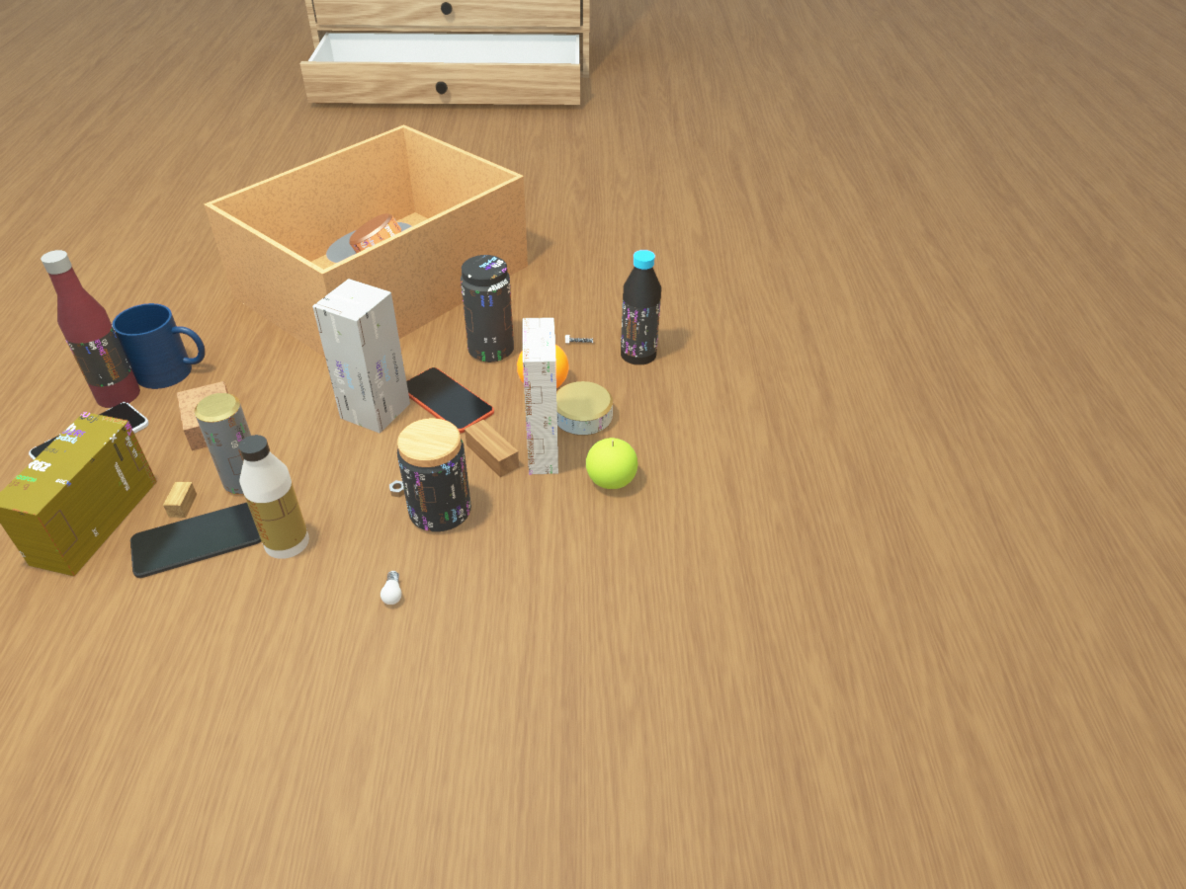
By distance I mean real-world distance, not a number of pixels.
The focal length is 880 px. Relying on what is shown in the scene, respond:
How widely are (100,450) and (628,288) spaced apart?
0.716 meters

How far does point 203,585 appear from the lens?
3.382 feet

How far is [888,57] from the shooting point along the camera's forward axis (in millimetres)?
2337

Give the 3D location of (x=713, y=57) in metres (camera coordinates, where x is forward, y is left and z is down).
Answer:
(2.322, -0.318, -1.025)

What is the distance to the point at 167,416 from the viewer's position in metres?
1.249

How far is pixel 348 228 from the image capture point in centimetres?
158.1

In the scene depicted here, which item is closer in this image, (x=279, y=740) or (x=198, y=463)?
(x=279, y=740)

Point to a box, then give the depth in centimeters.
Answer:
[75,493], 101.5 centimeters

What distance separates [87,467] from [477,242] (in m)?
0.672

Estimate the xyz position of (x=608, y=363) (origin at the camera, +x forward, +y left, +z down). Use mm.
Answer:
(1352, -24, -126)

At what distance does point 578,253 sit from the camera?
1588mm

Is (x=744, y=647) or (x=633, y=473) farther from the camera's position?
(x=633, y=473)

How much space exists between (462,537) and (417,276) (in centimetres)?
47.5

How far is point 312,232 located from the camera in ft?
5.006

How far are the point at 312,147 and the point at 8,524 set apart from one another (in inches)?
45.84

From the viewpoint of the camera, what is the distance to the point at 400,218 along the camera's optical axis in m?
1.665

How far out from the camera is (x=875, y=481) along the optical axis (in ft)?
3.837

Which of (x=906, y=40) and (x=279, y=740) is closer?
(x=279, y=740)
